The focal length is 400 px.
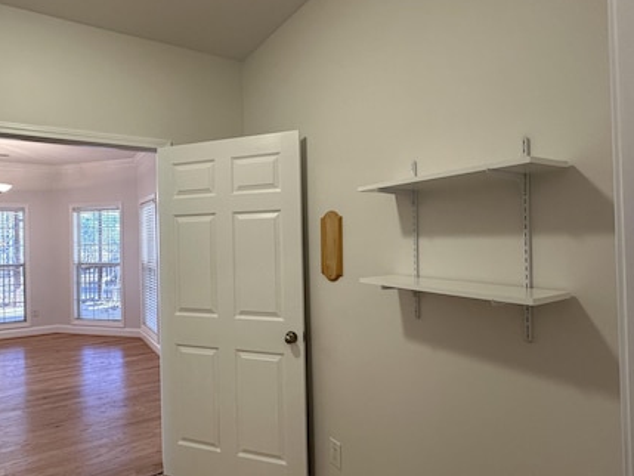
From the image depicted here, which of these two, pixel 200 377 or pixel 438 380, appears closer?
pixel 438 380

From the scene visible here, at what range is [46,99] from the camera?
2041 millimetres

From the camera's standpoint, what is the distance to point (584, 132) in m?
1.19

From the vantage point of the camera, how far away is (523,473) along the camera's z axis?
4.40ft

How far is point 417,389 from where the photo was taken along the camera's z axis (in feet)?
5.47

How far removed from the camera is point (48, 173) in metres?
6.04

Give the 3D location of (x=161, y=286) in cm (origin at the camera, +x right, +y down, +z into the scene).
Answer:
(-100, 31, 243)

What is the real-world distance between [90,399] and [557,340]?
3.84 meters

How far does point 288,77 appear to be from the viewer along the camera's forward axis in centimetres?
237

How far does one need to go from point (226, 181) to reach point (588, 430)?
1.85 metres

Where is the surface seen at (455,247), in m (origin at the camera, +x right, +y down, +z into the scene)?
(0.47, 0.03, 1.52)

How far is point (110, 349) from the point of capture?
5232 millimetres

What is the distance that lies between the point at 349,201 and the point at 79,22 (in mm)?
1873

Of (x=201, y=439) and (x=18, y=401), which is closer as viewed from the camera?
(x=201, y=439)

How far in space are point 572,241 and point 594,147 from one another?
0.25 m

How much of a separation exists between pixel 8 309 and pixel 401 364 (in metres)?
6.63

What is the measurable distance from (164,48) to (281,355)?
2047 mm

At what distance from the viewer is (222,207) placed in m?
2.28

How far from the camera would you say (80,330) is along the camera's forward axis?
6014 mm

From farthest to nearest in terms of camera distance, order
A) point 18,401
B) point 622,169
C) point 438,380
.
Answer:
point 18,401, point 438,380, point 622,169

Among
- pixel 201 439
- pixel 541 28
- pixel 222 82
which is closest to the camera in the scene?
pixel 541 28

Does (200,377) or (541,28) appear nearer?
(541,28)

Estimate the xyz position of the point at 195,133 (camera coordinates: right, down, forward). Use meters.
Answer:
(-0.83, -0.70, 2.60)
